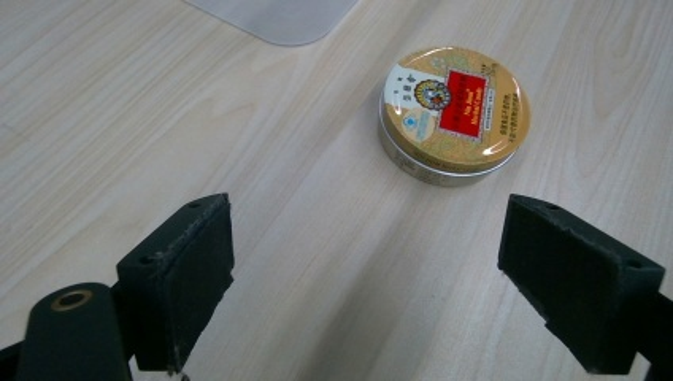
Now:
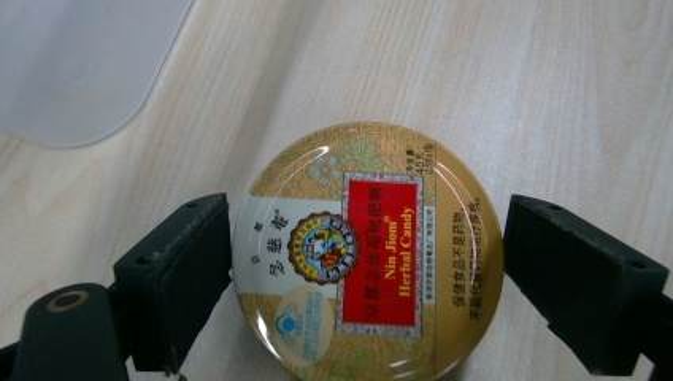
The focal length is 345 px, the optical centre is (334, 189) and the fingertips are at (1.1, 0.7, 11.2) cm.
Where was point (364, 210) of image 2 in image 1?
[456, 84]
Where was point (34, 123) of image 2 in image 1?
[263, 30]
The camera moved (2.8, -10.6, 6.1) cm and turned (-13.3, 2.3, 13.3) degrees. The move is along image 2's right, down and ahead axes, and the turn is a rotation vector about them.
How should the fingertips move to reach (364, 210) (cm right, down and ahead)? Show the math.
In image 1: (456, 84)
Lens distortion: small
With the camera's turn undone = (456, 84) rotated by (13.3, -2.3, -13.3) degrees = (414, -37)
Shift in y = -37 - 210 = -247 px
Pixels from centre = -37 - 189 = -226 px
Depth = (focal length * move down - pixels from centre * move ahead) / shift = (345 * (-10.6) - (-226) * 6.1) / (-247) = (-3657 - (-1378.6)) / (-247) = -2278.4 / (-247) = 9.2 cm
Right of the camera = (x - centre x) * depth / focal length = (364 - 334) * 9.2 / 345 = 0.8 cm
Down from the camera = (y - centre y) * depth / focal length = (210 - 189) * 9.2 / 345 = 0.6 cm
Offset = (right, down, depth) - fingertips = (0.8, 0.6, 9.2) - (1.1, 0.7, 11.2) = (-0.3, -0.1, -2.0) cm
Would the fingertips close on that exact spot? yes
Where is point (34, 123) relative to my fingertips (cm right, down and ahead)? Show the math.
In image 1: (263, 30)
Lens distortion: small
With the camera's turn undone = (263, 30) rotated by (13.3, -2.3, -13.3) degrees = (186, -56)
Shift in y = -56 - 123 = -179 px
Pixels from centre = -56 - 189 = -245 px
Depth = (focal length * move down - pixels from centre * move ahead) / shift = (345 * (-10.6) - (-245) * 6.1) / (-179) = (-3657 - (-1494.5)) / (-179) = -2162.5 / (-179) = 12.1 cm
Right of the camera: about -10.7 cm
Down from the camera: about -2.4 cm
Offset = (right, down, depth) - fingertips = (-10.7, -2.4, 12.1) - (1.1, 0.7, 11.2) = (-11.8, -3.1, 0.9) cm
Would the fingertips close on that exact spot? no
